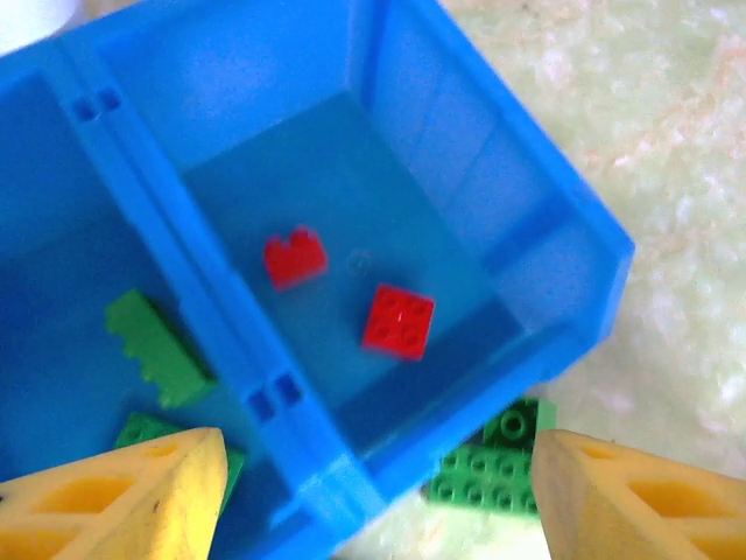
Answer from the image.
The distance from the fingertips to the small red plastic brick at (400, 317) is 6 inches.
